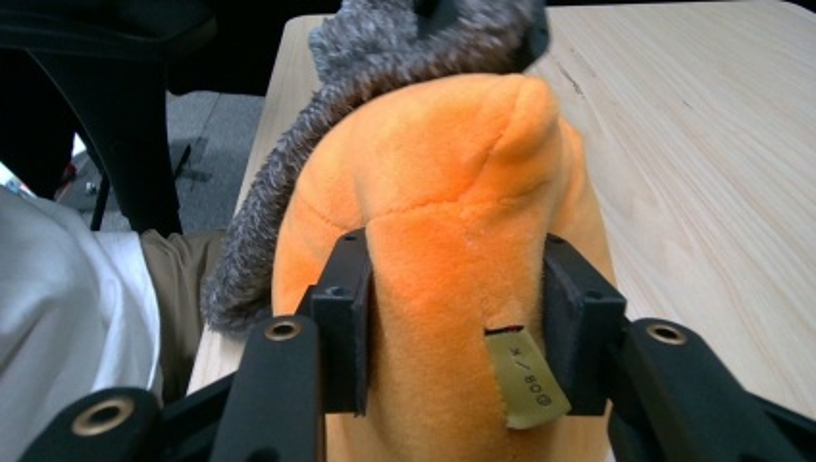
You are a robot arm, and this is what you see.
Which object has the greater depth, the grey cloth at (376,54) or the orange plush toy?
grey cloth

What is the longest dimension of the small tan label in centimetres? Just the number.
1.7

